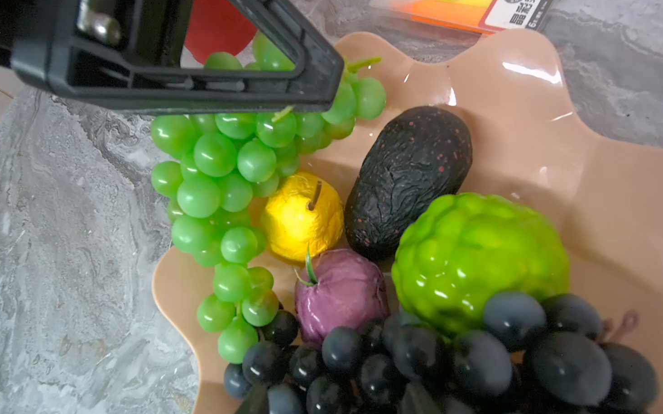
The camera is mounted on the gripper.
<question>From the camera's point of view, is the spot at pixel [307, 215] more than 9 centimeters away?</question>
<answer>yes</answer>
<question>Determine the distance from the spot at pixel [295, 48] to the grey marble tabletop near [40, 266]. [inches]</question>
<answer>The spot at pixel [295, 48] and the grey marble tabletop near [40, 266] are 14.7 inches apart.</answer>
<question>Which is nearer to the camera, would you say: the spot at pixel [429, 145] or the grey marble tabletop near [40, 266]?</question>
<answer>Comparing the spot at pixel [429, 145] and the grey marble tabletop near [40, 266], the smaller distance from the camera belongs to the spot at pixel [429, 145].</answer>
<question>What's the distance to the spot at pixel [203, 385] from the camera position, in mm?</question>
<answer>In this image, the depth of the spot at pixel [203, 385] is roughly 156 millimeters.</answer>
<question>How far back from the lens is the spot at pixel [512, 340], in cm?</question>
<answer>Along the camera's viewing axis, the spot at pixel [512, 340] is 9.1 centimeters out.</answer>
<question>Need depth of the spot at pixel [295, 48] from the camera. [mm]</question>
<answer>From the viewpoint of this photo, the spot at pixel [295, 48] is 102 millimeters away.</answer>
